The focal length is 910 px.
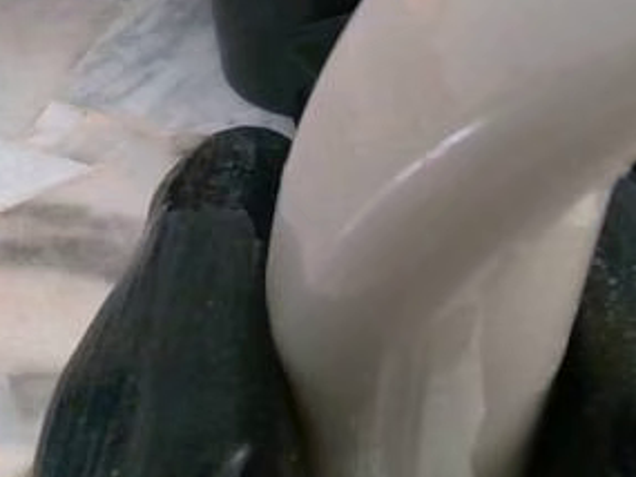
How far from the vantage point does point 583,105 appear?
0.078 m

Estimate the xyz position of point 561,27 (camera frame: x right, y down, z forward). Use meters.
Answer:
(0.021, -0.018, 0.076)

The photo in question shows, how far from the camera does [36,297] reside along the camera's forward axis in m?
0.957

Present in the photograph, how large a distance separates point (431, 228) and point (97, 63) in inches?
46.84

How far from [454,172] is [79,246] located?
959mm

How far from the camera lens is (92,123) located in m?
1.133

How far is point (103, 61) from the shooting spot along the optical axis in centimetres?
121.2

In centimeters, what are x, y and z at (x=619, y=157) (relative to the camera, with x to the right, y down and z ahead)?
(2.8, -0.8, 8.4)

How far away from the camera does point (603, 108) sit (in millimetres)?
78

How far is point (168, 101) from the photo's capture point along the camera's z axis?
1161 millimetres

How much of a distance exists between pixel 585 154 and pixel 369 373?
1.21 inches

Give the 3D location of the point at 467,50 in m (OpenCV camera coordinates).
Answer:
(0.014, -0.017, 0.083)

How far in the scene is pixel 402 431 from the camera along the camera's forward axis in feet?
0.230

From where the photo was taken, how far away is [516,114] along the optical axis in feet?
0.264

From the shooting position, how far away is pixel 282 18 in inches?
39.90
